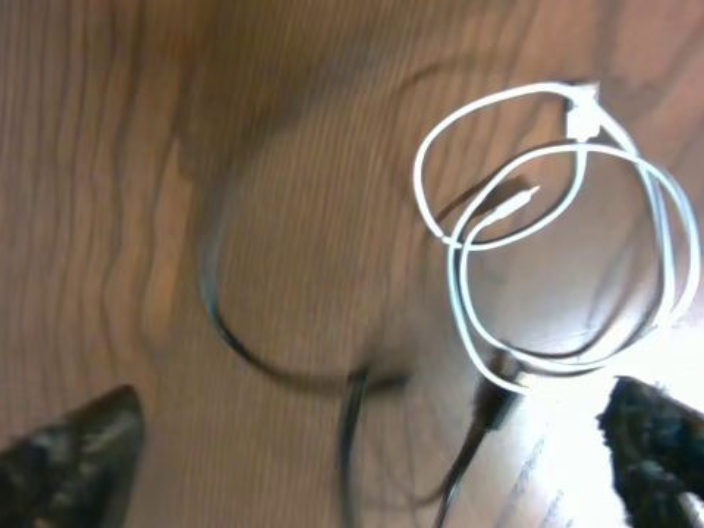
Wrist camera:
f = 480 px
Point (188, 341) is at a depth of 28.4 centimetres.
Point (383, 93) is at a depth of 25.0 centimetres.
Point (588, 414) is at a depth of 26.1 centimetres.
Point (135, 327) is at a depth of 28.7 centimetres.
Point (465, 320) is at a depth of 26.1 centimetres.
